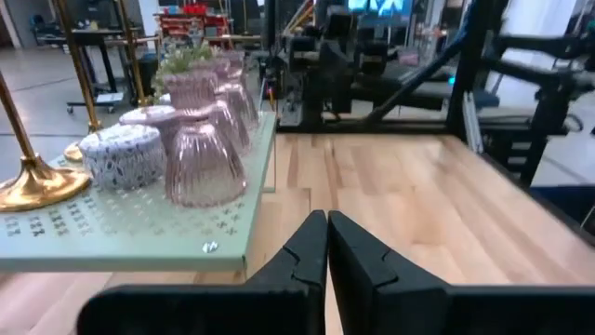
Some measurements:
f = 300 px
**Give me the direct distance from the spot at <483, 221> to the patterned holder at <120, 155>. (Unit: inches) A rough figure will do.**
About 16in

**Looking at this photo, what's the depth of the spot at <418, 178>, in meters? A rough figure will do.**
About 0.46m

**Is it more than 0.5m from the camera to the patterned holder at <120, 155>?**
No

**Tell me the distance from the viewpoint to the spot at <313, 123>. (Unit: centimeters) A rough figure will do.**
About 67cm

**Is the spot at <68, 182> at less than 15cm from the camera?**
No

